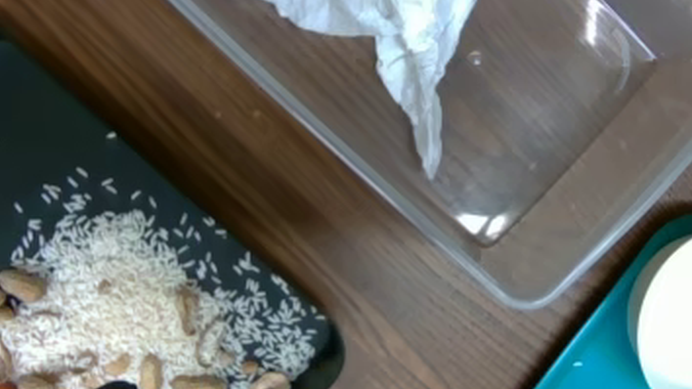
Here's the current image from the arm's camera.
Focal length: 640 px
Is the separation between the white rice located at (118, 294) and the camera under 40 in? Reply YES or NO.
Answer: YES
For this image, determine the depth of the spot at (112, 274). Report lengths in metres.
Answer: 0.375 m
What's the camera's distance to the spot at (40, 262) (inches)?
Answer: 14.9 in
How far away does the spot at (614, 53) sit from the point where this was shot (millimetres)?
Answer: 361 mm
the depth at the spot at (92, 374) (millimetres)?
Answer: 374 mm
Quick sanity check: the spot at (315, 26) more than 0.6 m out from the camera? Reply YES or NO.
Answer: NO
